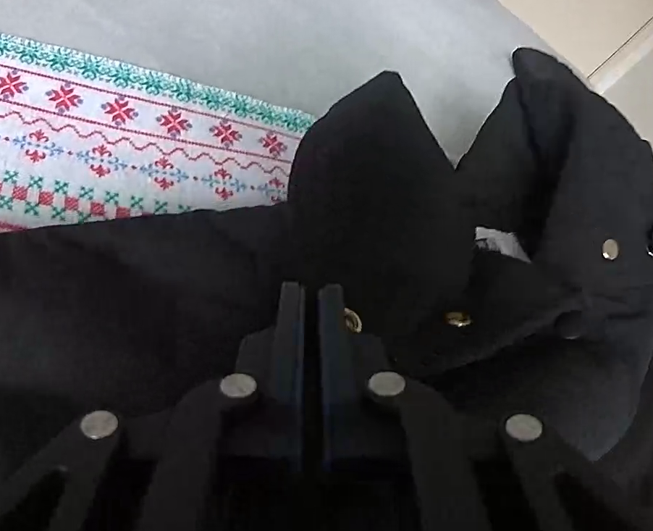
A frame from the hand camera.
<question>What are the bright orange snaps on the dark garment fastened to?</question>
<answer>The snaps are metallic, not bright orange.</answer>
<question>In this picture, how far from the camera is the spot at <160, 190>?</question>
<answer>181 millimeters.</answer>
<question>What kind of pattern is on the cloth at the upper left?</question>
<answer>Rows of snowflake-like and zigzag motifs</answer>
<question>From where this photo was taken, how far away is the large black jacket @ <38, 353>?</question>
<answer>120 millimeters.</answer>
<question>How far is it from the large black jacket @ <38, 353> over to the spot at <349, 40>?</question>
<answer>332 millimeters.</answer>
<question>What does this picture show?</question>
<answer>A gripper is positioned over a dark garment with metal snaps, lying on a grey surface beside a patterned cloth.</answer>
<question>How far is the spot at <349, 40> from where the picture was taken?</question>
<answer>343 millimeters.</answer>
